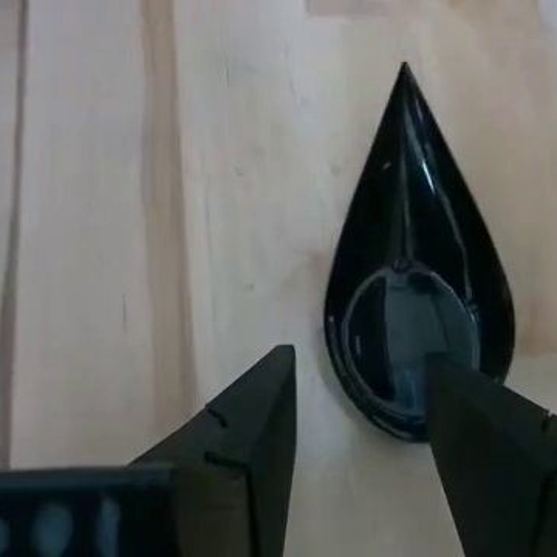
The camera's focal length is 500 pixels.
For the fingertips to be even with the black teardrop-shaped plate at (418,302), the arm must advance 2 centimeters.
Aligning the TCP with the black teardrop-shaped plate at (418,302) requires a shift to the right.
